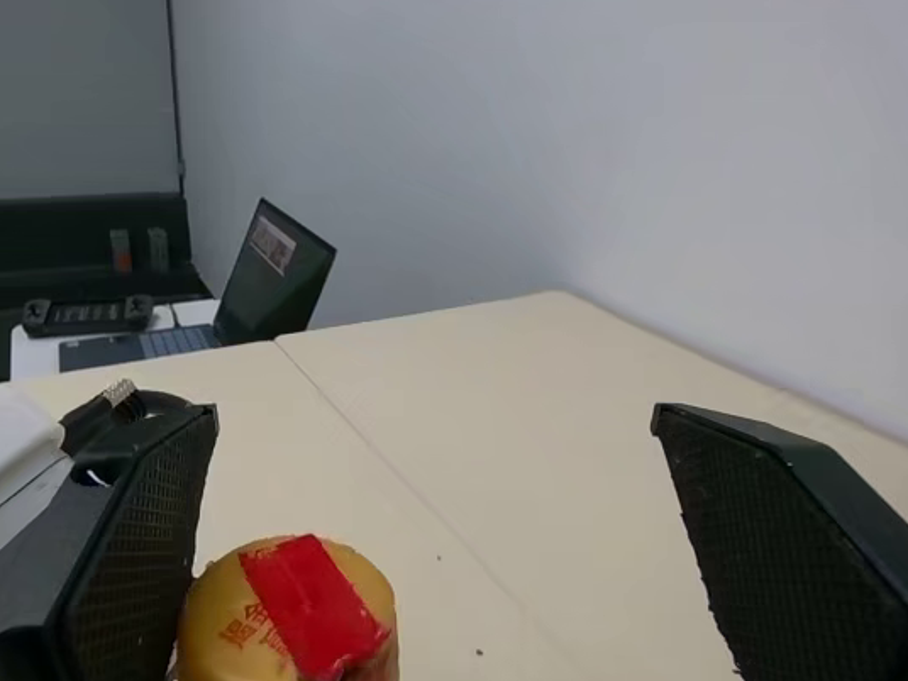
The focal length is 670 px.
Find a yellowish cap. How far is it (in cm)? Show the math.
Location: (282, 647)
Opposite edges: (177, 650), (398, 650)
Apparent size = 398 - 177 = 221 px
True size ≈ 2.8 cm
Distance = focal length · true size / apparent size = 670 · 2.8 / 221 = 8.5 cm
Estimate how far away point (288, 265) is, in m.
0.92
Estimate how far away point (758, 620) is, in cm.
7.7
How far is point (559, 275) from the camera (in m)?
0.87
